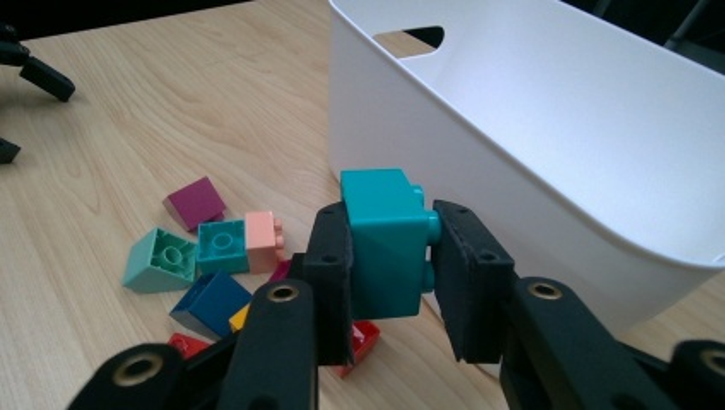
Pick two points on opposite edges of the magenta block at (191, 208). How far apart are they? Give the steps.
True span ≈ 3.3 cm
Endpoints: (174, 217), (217, 196)
Apparent span = √((217 − 174)² + (217 − 196)²) = 48 px
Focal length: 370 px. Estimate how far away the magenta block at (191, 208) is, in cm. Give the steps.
Depth = focal length × true span ÷ apparent span = 370 × 3.3 ÷ 48 = 25.4 cm
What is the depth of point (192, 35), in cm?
48.8
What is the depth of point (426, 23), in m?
0.303
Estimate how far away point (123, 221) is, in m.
0.279
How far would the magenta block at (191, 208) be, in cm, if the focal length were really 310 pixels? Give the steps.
Depth = focal length × true span ÷ apparent span = 310 × 3.3 ÷ 48 = 21.3 cm
